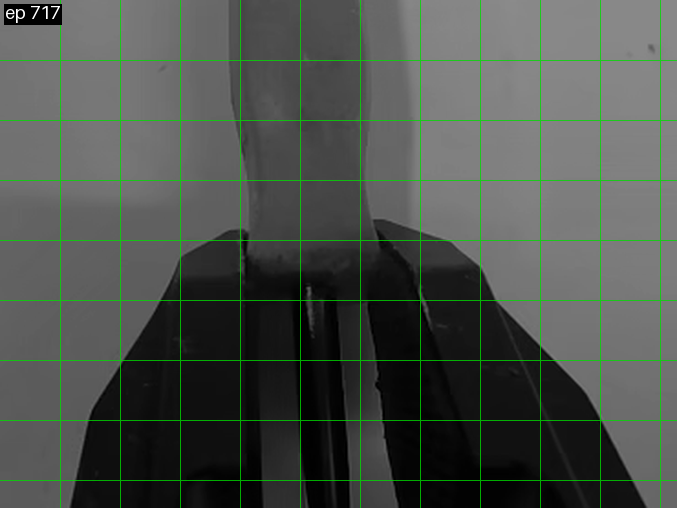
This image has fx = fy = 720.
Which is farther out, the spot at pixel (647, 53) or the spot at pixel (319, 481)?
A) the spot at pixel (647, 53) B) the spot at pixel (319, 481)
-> A
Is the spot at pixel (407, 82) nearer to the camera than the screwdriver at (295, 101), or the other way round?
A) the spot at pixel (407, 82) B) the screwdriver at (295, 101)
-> B
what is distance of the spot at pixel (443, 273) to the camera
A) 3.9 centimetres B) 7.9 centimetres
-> B
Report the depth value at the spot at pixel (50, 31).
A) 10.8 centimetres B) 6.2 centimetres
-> A
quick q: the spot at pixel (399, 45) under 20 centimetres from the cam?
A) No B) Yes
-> B
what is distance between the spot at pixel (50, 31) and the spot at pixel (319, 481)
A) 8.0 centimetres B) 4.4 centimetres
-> A
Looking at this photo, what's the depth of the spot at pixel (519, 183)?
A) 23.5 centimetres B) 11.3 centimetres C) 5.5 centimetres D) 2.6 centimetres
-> B
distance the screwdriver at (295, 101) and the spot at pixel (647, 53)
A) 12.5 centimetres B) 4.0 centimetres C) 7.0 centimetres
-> C
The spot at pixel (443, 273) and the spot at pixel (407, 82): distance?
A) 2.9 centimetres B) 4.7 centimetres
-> B
